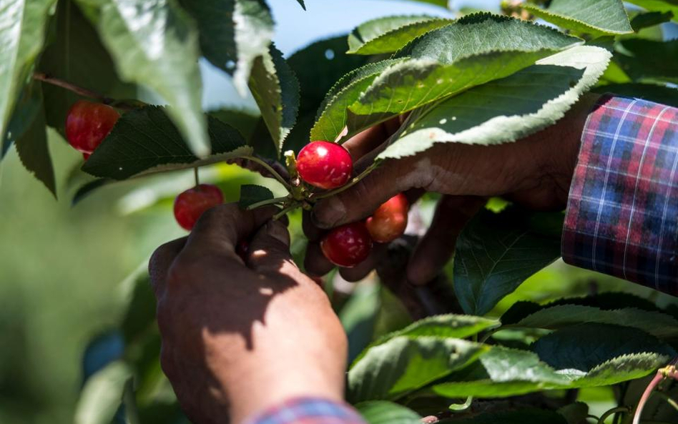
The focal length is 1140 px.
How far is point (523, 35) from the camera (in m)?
0.458
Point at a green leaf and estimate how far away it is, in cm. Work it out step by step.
Pixel: (455, 63)
Endpoints: (350, 106), (573, 37)
Apparent size = √((573 − 350)² + (106 − 37)²) = 233 px
Actual size ≈ 9.1 cm
Distance = focal length × actual size ÷ apparent size = 1140 × 9.1 ÷ 233 = 44.5 cm
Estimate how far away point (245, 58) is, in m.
0.393
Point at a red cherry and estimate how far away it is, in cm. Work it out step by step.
Pixel: (325, 164)
Endpoints: (297, 159), (352, 170)
Apparent size = √((352 − 297)² + (170 − 159)²) = 56 px
Actual size ≈ 2.2 cm
Distance = focal length × actual size ÷ apparent size = 1140 × 2.2 ÷ 56 = 44.8 cm
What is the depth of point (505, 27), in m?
0.463
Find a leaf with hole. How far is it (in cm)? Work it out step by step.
Pixel: (507, 104)
Endpoints: (378, 157), (610, 56)
Apparent size = √((610 − 378)² + (157 − 56)²) = 253 px
Actual size ≈ 9.8 cm
Distance = focal length × actual size ÷ apparent size = 1140 × 9.8 ÷ 253 = 44.2 cm
